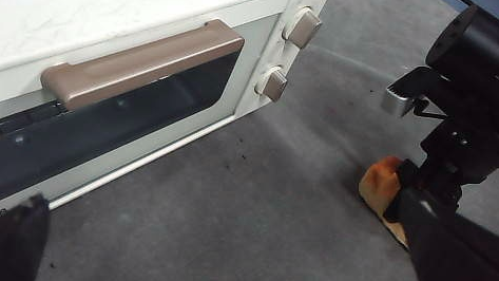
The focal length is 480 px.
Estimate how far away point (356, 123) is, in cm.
60.6
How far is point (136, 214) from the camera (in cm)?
42.8
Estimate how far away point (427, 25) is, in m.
0.843
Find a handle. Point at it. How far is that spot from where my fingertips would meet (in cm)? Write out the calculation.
Where the fingertips would meet: pixel (230, 205), depth ≈ 12.3 cm
Handle: pixel (145, 61), depth ≈ 28.5 cm
Forward = object depth - fingertip depth = 28.5 - 12.3 = 16.2 cm
Right of the fingertips ≈ -5.0 cm
Down from the fingertips ≈ -4.7 cm
Straight-line distance = sqrt(forward^2 + right^2 + down^2) = sqrt(16.2^2 + (-5.0)^2 + (-4.7)^2) = 17.6 cm
